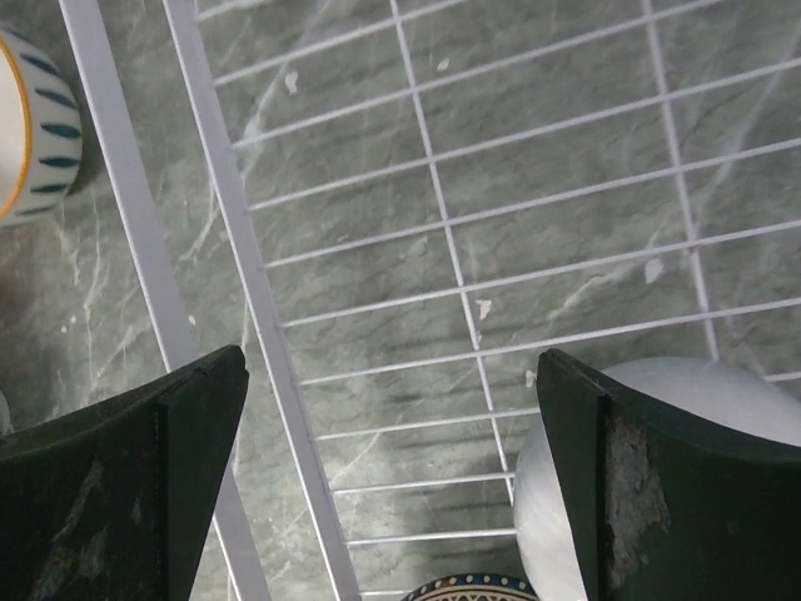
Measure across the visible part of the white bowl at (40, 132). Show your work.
Physical span ≈ 8.1 cm
Opposite edges: (41, 50), (41, 215)
Apparent span = 215 - 50 = 165 px
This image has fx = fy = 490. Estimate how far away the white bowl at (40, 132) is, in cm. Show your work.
Distance from the camera = focal length × physical span / apparent span = 490 × 8.1 / 165 = 24.1 cm
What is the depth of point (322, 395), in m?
0.268
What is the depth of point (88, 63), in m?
0.149
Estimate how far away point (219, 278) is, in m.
0.271
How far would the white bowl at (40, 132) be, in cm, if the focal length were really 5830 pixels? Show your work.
Distance from the camera = focal length × physical span / apparent span = 5830 × 8.1 / 165 = 286.2 cm
